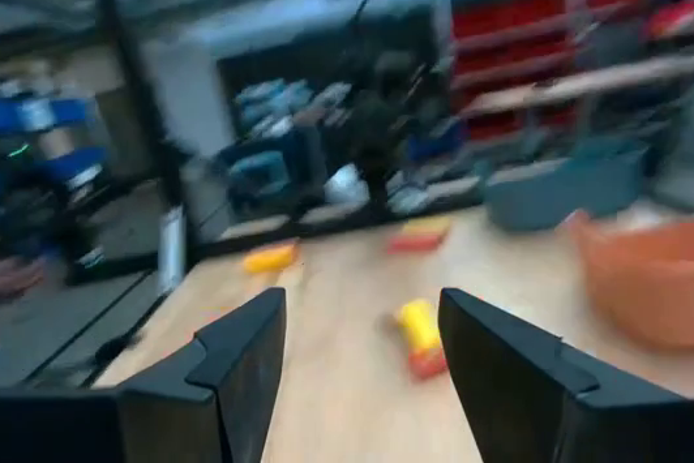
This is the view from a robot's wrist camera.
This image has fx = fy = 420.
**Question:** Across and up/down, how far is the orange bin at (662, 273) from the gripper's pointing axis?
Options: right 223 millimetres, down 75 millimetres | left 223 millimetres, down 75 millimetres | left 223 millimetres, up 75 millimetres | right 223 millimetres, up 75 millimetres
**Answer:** right 223 millimetres, down 75 millimetres

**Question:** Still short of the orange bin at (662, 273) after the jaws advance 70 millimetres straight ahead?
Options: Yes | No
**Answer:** Yes

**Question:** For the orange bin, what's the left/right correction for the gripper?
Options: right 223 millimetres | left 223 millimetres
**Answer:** right 223 millimetres

